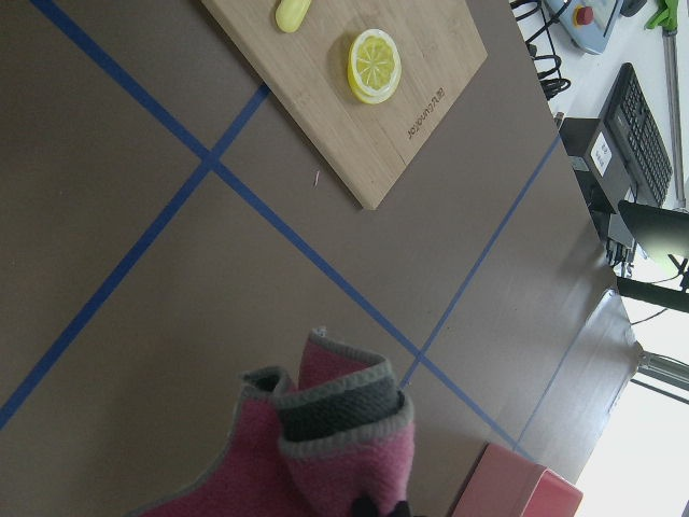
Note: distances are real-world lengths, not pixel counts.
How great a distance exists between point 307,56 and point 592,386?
3.245ft

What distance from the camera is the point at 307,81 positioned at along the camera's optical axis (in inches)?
17.26

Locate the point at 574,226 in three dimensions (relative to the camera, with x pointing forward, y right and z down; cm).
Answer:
(85.9, 39.3, -6.0)

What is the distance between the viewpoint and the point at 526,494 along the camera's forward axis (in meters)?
0.771

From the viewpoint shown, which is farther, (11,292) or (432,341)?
(432,341)

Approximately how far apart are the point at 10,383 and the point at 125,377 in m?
0.081

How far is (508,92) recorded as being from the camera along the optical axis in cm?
65.1

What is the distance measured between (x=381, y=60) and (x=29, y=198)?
0.311 m

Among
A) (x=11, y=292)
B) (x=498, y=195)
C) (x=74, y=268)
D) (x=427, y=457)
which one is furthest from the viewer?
(x=427, y=457)

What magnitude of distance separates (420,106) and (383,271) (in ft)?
0.617

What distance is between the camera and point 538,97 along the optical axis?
0.697 metres

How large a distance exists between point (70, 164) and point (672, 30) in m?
1.299

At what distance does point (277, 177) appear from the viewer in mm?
462

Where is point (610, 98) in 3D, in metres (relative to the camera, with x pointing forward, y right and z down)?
(1.035, 0.551, -0.338)

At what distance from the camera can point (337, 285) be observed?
542 mm

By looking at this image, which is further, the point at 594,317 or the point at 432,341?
the point at 594,317

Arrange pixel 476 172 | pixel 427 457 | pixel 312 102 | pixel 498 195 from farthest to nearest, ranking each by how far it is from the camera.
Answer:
1. pixel 427 457
2. pixel 498 195
3. pixel 476 172
4. pixel 312 102

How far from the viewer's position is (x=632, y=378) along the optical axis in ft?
4.334

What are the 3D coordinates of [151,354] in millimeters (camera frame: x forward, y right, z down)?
(425, -164, 79)

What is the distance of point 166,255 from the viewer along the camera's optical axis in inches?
16.24

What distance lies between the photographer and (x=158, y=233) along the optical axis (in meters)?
0.404

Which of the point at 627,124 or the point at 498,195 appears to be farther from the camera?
the point at 627,124

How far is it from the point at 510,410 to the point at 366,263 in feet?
1.593
